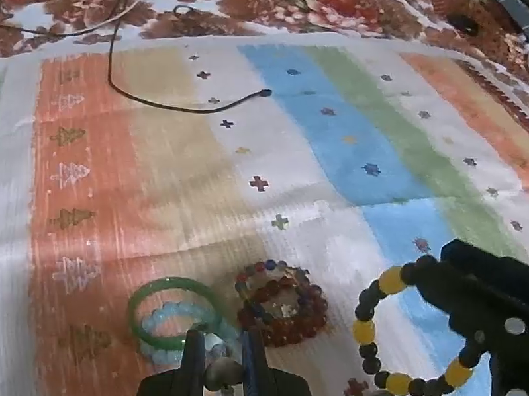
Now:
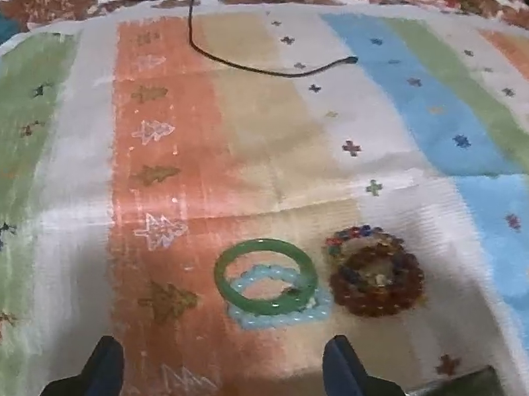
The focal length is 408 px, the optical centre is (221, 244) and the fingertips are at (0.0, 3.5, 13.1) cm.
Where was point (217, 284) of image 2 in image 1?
[129, 323]
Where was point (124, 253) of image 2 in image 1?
[43, 296]
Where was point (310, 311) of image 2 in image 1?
[218, 345]
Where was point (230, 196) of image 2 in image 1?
[141, 236]
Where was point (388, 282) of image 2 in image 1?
[293, 313]
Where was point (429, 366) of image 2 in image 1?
[336, 390]
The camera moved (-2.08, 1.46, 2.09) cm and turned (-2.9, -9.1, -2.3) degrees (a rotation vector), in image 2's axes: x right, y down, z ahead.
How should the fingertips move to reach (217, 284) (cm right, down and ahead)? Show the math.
In image 1: (129, 323)
Lens distortion: too large to triangulate
Depth by eye ≈ 29.9 cm
Right of the camera = (x − centre x) × depth / focal length = (217 − 221) × 29.9 / 408 = -0.3 cm
Down from the camera = (y − centre y) × depth / focal length = (284 − 244) × 29.9 / 408 = 2.9 cm
From the fingertips = (right, down, depth) − fingertips = (-0.3, 2.9, 29.9) − (0.0, 3.5, 13.1) = (-0.3, -0.6, 16.8) cm
Between the fingers? no
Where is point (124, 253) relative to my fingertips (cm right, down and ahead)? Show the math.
In image 1: (43, 296)
Lens distortion: too large to triangulate
Depth by eye ≈ 31.2 cm
Right of the camera ≈ -7.6 cm
Down from the camera ≈ 0.7 cm
From the fingertips = (right, down, depth) − fingertips = (-7.6, 0.7, 31.2) − (0.0, 3.5, 13.1) = (-7.6, -2.8, 18.1) cm
Between the fingers? no
